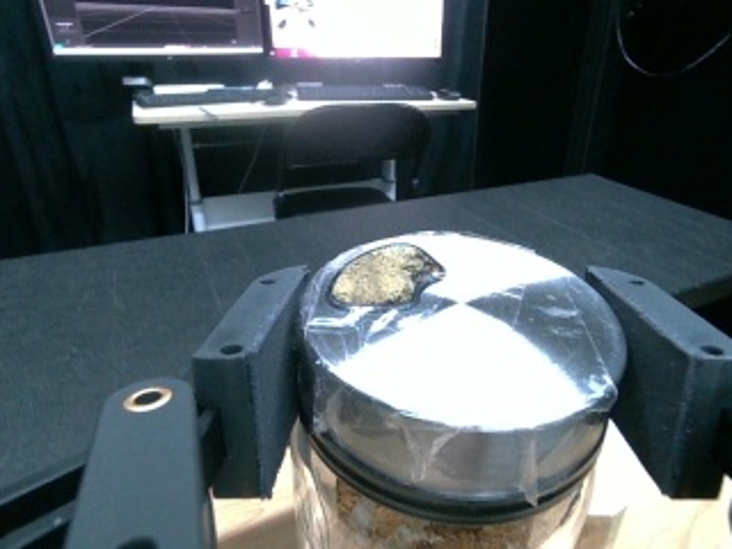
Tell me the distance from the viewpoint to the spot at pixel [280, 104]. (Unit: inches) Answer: Its depth is about 63.1 in.
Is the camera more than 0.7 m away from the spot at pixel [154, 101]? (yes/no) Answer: yes
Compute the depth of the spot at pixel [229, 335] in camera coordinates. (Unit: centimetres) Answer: 7.6 cm, roughly.
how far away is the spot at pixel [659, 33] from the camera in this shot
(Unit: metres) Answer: It's about 1.194 m away.
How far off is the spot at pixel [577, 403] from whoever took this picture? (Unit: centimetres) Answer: It's about 6.6 cm away.
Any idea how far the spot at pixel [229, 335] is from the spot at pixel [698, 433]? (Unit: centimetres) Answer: About 7.0 cm apart.
